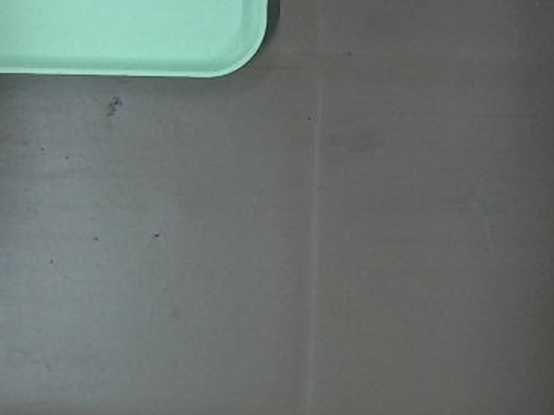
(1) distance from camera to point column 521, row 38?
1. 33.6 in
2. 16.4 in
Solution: 2
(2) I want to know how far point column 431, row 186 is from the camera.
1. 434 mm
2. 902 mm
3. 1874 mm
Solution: 1
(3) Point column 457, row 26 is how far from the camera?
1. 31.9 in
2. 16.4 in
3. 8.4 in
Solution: 2
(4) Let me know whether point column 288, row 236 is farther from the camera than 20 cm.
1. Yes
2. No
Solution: 1
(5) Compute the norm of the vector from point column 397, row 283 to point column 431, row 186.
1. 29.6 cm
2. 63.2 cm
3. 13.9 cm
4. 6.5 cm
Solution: 4
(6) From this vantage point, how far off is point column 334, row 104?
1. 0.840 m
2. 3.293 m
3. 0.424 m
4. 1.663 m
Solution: 3
